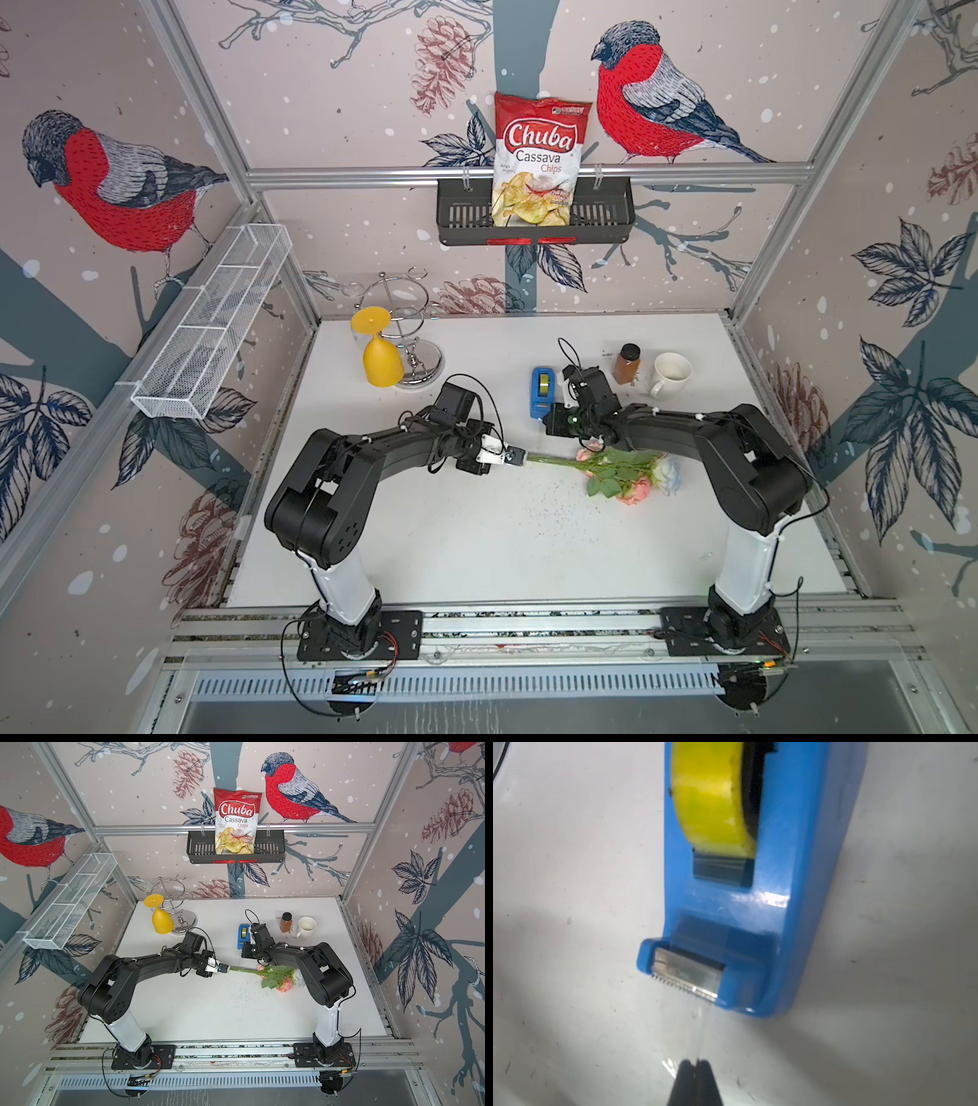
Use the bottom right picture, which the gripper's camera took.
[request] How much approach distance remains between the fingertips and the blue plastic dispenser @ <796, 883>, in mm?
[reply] About 14 mm.
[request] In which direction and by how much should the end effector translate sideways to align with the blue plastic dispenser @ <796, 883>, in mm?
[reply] About 28 mm to the right, I think.
